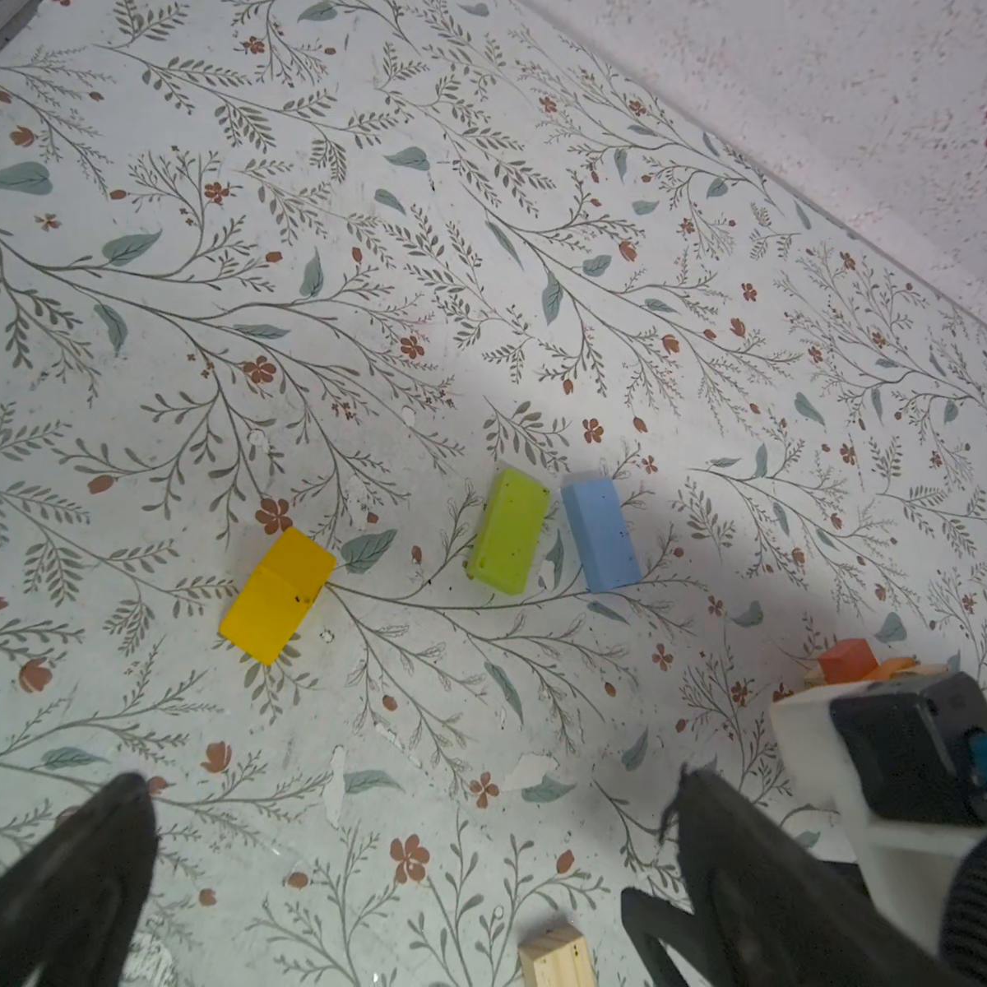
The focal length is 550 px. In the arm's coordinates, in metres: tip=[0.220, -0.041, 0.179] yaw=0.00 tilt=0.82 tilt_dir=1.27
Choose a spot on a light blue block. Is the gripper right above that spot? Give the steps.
Light blue block: at (591, 498)
Where the gripper would land: (299, 725)
Gap right in the image ≈ 0.162 m
Gap up in the image ≈ 0.114 m
Image right, in the arm's axes = (cos(yaw), sin(yaw)) = (cos(0.00), sin(0.00)) = (1.000, 0.000)
Image up, in the arm's axes = (-sin(yaw), cos(yaw)) = (0.000, 1.000)
Move = gap right × image right + gap up × image up = 0.162 × (1.000, 0.000) + 0.114 × (0.000, 1.000) = (0.162, 0.114) m
New position = tip + move = (0.220, -0.041) + (0.162, 0.114) = (0.382, 0.073) m
Length of the move = √(0.162² + 0.114²) = 0.198 m
Lined up (within 0.02 m)? 0.198 ≥ 0.02, so no
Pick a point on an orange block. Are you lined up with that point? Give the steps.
Orange block: at (849, 663)
Where the gripper would land: (299, 725)
Gap right in the image ≈ 0.326 m
Gap up in the image ≈ 0.026 m
Image right, in the arm's axes = (cos(yaw), sin(yaw)) = (cos(0.00), sin(0.00)) = (1.000, 0.000)
Image up, in the arm's axes = (-sin(yaw), cos(yaw)) = (0.000, 1.000)
Move = gap right × image right + gap up × image up = 0.326 × (1.000, 0.000) + 0.026 × (0.000, 1.000) = (0.326, 0.026) m
New position = tip + move = (0.220, -0.041) + (0.326, 0.026) = (0.546, -0.015) m
Length of the move = √(0.326² + 0.026²) = 0.327 m
Lined up (within 0.02 m)? 0.327 ≥ 0.02, so no
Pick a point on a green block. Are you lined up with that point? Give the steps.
Green block: at (520, 498)
Where the gripper would land: (299, 725)
Gap right in the image ≈ 0.114 m
Gap up in the image ≈ 0.109 m
Image right, in the arm's axes = (cos(yaw), sin(yaw)) = (cos(0.00), sin(0.00)) = (1.000, 0.000)
Image up, in the arm's axes = (-sin(yaw), cos(yaw)) = (0.000, 1.000)
Move = gap right × image right + gap up × image up = 0.114 × (1.000, 0.000) + 0.109 × (0.000, 1.000) = (0.114, 0.109) m
New position = tip + move = (0.220, -0.041) + (0.114, 0.109) = (0.334, 0.068) m
Length of the move = √(0.114² + 0.109²) = 0.158 m
Lined up (within 0.02 m)? 0.158 ≥ 0.02, so no
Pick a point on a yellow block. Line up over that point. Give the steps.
Yellow block: at (279, 594)
Where the gripper would land: (299, 725)
Gap right in the image ≈ -0.015 m
Gap up in the image ≈ 0.053 m
Image right, in the arm's axes = (cos(yaw), sin(yaw)) = (cos(0.00), sin(0.00)) = (1.000, 0.000)
Image up, in the arm's axes = (-sin(yaw), cos(yaw)) = (0.000, 1.000)
Move = gap right × image right + gap up × image up = -0.015 × (1.000, 0.000) + 0.053 × (0.000, 1.000) = (-0.015, 0.053) m
New position = tip + move = (0.220, -0.041) + (-0.015, 0.053) = (0.205, 0.012) m
Length of the move = √((-0.015)² + 0.053²) = 0.055 m
Lined up before moving (within 0.02 m)? 0.055 ≥ 0.02, so no
